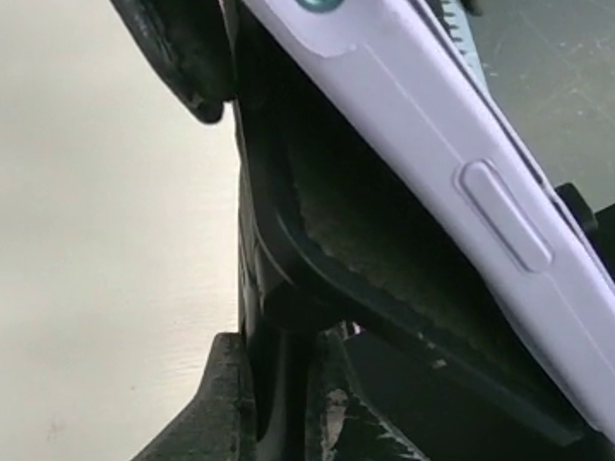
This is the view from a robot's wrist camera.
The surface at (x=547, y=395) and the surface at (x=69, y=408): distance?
12.4 inches.
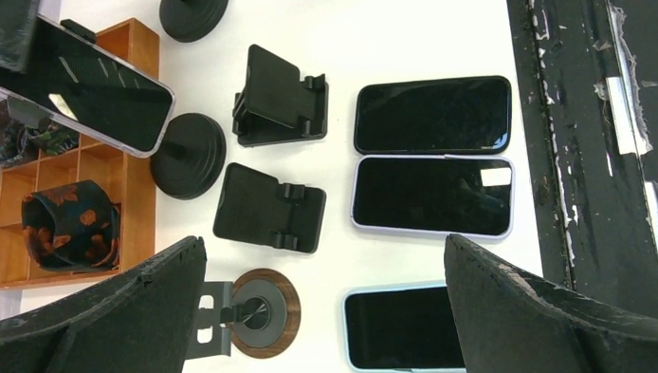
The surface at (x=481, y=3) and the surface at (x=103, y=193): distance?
18.6 inches.
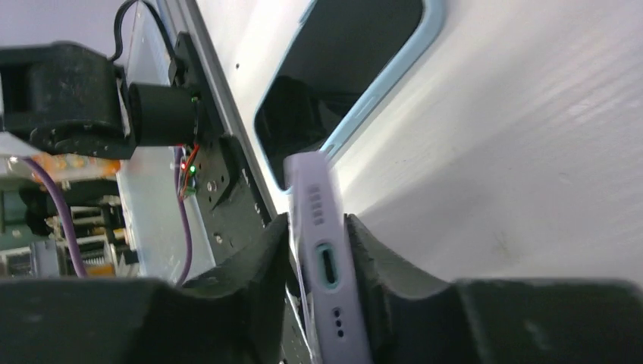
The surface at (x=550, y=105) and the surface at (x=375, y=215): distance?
3.7 inches.
